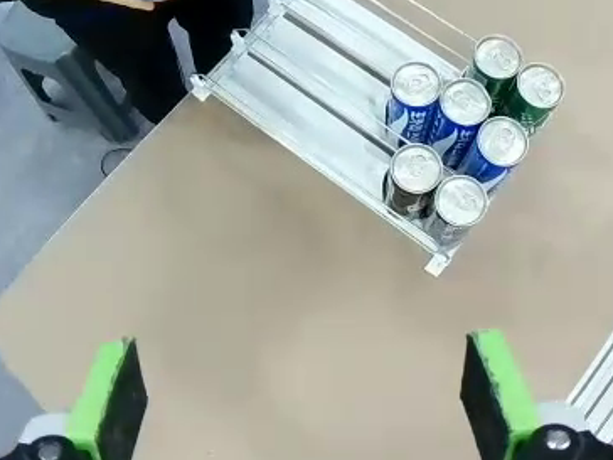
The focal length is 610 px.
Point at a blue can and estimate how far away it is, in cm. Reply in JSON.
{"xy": [415, 81], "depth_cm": 60.0}
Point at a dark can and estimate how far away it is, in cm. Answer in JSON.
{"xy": [415, 171], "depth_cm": 58.6}
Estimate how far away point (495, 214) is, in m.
0.689
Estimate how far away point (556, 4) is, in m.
0.776
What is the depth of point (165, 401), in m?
0.643
